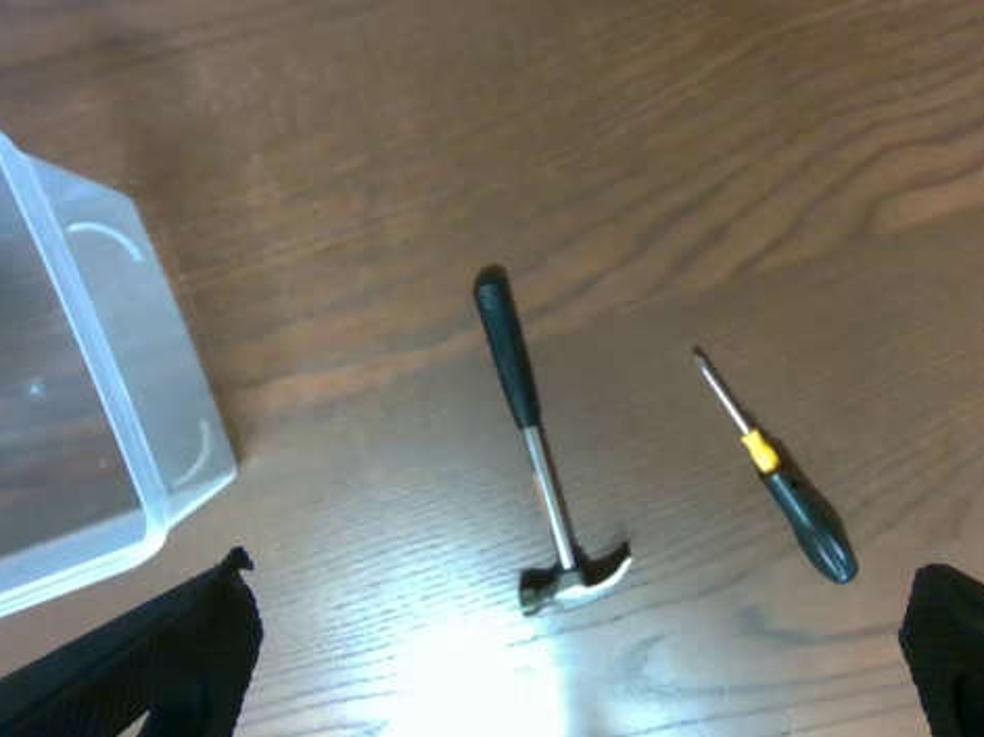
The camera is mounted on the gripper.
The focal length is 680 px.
1. Measured from the camera's view, what's the offset of the container at [72, 452] from the hammer at [577, 581] in left/right, up/down and forward/back? Give it in millimeters. Positive means left and up and forward.
(+273, +71, -7)
2. Quick check: is the screwdriver at [811, 514] more than 610 mm away from the fingertips on the gripper, as the crow flies?
No.
